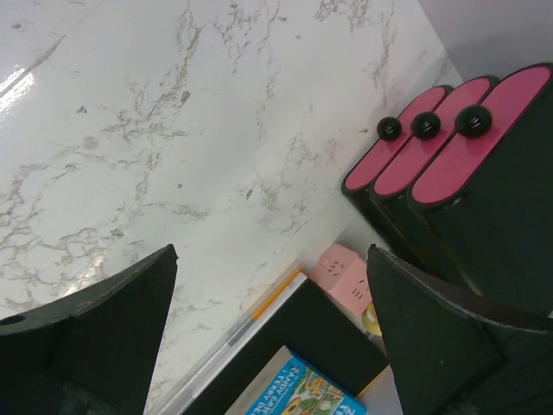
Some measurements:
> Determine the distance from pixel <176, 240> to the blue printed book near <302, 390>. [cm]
about 24.8cm
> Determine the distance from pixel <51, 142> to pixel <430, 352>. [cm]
about 36.3cm
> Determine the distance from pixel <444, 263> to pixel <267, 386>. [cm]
about 24.7cm
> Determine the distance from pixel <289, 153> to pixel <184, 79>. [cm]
about 14.5cm
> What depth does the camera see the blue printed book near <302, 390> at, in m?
about 0.427m
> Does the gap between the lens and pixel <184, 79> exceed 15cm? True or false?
true
